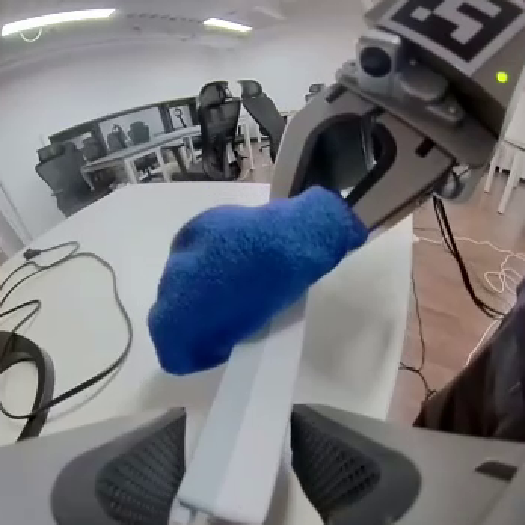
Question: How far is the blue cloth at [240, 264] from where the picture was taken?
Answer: 8.3cm

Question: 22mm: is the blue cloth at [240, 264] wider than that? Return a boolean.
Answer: true

